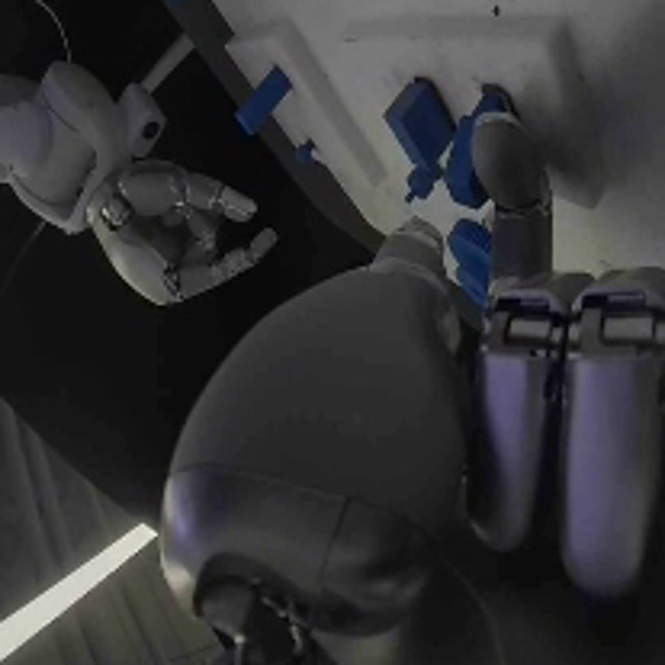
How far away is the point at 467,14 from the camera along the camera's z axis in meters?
0.111

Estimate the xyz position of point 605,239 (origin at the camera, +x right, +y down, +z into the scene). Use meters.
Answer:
(0.100, -0.025, 0.138)

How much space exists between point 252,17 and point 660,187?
28.0 centimetres

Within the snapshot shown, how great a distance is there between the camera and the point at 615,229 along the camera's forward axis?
0.423 ft

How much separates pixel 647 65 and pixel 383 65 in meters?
0.108

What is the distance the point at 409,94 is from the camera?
0.145m

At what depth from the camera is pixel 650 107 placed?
81mm

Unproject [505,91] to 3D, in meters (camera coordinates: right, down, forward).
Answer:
(0.049, -0.055, 0.110)

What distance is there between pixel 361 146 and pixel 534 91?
0.186 metres

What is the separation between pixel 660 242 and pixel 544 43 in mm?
71

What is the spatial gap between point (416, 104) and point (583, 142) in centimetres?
6.1

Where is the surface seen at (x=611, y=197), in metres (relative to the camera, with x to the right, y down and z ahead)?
(0.090, -0.033, 0.119)

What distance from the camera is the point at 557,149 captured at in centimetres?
11.0

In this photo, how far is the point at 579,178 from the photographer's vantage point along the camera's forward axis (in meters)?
0.111

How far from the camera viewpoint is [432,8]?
0.123m

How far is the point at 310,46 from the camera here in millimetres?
234

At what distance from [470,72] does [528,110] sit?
0.022 metres

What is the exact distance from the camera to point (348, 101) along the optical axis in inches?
9.73
